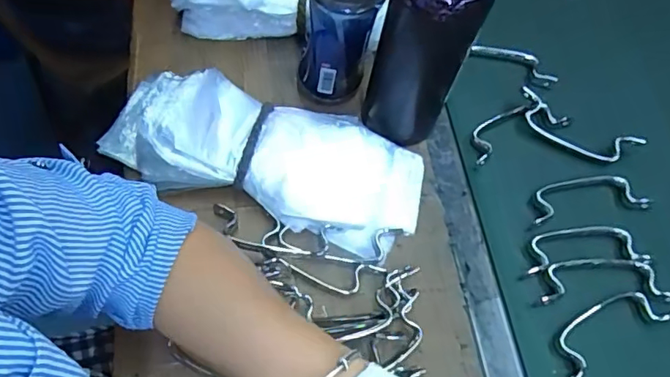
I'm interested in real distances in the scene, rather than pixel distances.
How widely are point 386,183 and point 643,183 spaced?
10.64 inches

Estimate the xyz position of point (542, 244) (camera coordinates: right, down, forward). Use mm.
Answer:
(197, 53, 546)

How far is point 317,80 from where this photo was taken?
1.803 feet

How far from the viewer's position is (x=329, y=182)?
1.689 ft

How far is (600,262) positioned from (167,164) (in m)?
0.420

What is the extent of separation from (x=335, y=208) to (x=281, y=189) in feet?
0.180

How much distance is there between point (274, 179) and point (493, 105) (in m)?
0.259

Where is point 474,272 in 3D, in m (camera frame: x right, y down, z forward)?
(0.127, 0.077, 0.517)

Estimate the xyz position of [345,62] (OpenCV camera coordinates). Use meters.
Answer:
(0.009, -0.124, 0.519)

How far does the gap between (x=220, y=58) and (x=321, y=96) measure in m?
0.142

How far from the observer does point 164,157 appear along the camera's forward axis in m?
0.496

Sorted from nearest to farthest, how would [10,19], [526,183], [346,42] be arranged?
[346,42] < [526,183] < [10,19]

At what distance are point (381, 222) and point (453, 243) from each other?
72 millimetres

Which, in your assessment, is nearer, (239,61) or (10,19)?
(239,61)

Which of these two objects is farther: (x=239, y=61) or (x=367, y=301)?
(x=239, y=61)

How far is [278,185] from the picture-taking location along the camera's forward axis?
50.7cm

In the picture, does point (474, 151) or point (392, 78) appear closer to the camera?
point (392, 78)

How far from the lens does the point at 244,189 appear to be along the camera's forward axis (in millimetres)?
504

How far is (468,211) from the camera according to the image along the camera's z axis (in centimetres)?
54.3

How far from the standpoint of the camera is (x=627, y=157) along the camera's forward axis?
1.949ft

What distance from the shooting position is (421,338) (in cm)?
47.4

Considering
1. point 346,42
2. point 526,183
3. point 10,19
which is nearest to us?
point 346,42

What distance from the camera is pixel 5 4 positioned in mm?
763
